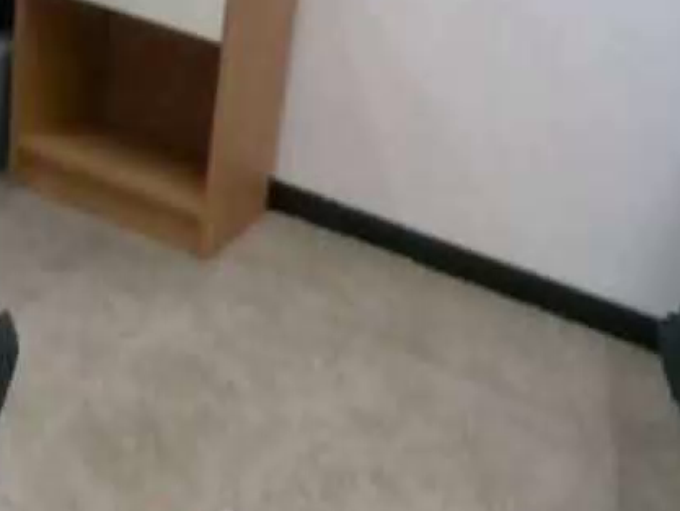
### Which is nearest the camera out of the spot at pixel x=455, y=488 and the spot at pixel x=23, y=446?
The spot at pixel x=23, y=446

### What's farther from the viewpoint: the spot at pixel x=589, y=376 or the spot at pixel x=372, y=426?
The spot at pixel x=589, y=376

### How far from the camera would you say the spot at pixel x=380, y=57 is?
1.53 metres

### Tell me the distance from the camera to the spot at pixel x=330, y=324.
1.25 metres

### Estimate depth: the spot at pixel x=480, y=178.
1.52 metres

